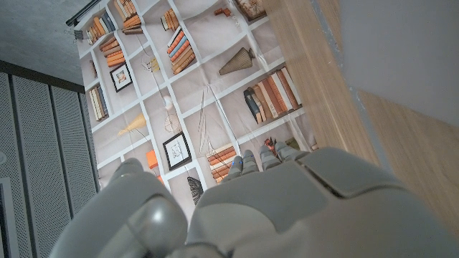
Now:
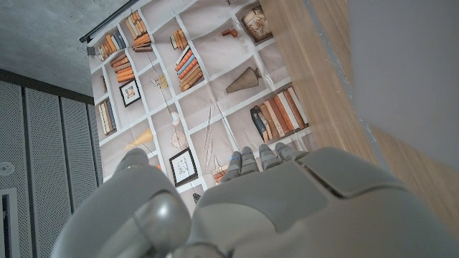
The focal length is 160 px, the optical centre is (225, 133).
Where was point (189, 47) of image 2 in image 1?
[181, 28]
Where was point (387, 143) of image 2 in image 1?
[375, 109]
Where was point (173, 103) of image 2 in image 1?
[165, 87]
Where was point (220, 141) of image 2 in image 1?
[214, 124]
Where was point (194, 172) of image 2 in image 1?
[188, 155]
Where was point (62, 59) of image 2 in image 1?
[49, 45]
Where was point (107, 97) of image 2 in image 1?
[98, 83]
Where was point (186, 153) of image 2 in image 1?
[180, 137]
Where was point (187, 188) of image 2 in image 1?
[181, 171]
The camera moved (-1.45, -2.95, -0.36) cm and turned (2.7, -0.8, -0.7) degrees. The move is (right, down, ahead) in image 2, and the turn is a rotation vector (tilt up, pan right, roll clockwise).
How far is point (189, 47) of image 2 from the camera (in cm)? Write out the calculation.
In image 1: (181, 28)
Lens distortion: small, but non-square pixels can throw off triangulation
Depth by eye ≈ 65.6 cm
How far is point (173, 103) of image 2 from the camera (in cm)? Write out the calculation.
In image 1: (165, 87)
Lens distortion: small
Without the rotation = (165, 87) rotated by (-2.7, 0.8, 0.7) degrees = (169, 95)
Parallax in y = 95 - 103 = -8 px, too small to triangulate
Depth by eye ≈ 65.1 cm
